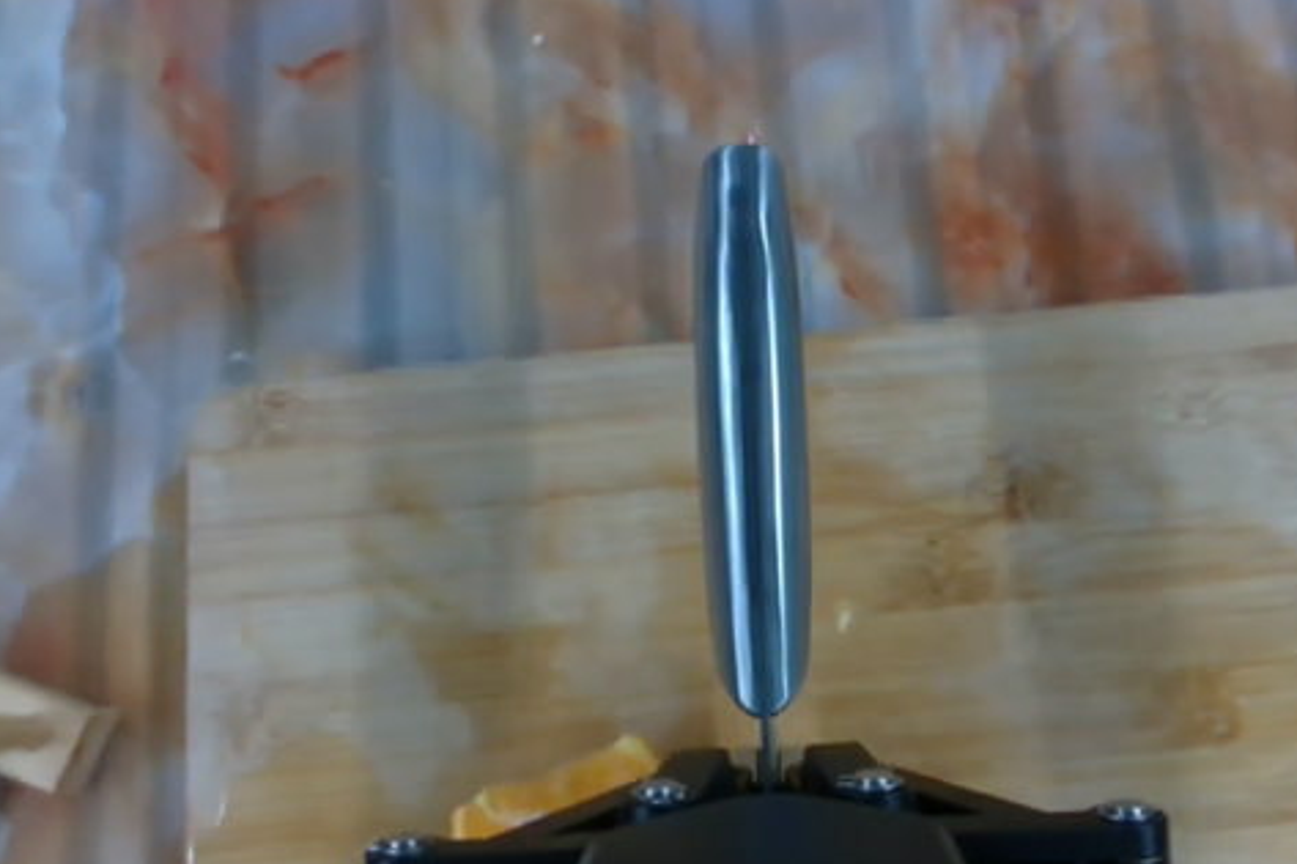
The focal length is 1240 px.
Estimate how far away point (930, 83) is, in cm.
37.2
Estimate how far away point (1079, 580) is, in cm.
32.1
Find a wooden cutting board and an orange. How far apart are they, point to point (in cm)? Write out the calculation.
Wooden cutting board: at (1142, 596), depth ≈ 32.0 cm
Orange: at (497, 805), depth ≈ 30.4 cm
Difference across the image ≈ 17.0 cm
Depth difference = 32.0 - 30.4 = 1.6 cm
Total distance = √(difference across the image² + depth difference²) = √(17.0² + 1.6²) = 17.1 cm
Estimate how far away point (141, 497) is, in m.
0.343
